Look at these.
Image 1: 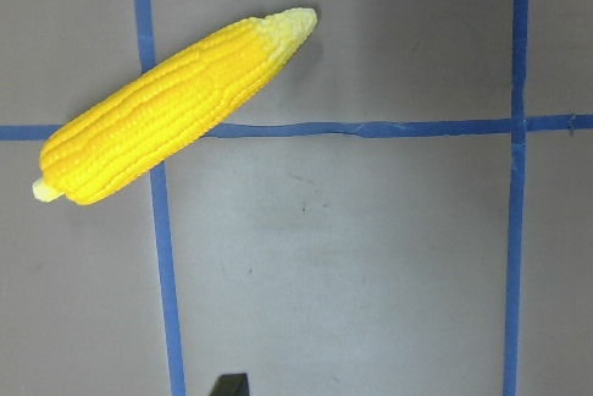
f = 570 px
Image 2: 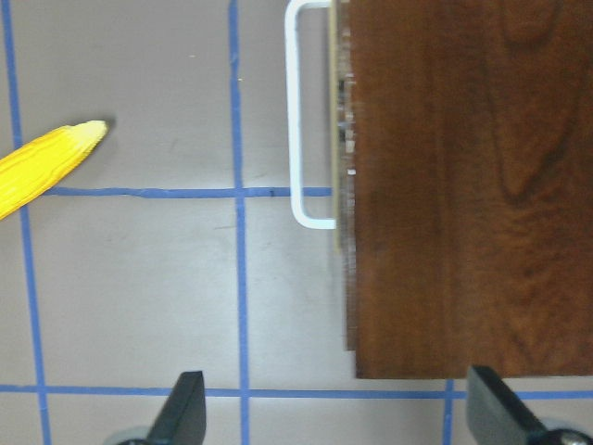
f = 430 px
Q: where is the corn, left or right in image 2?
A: Left.
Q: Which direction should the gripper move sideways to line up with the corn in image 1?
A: Left.
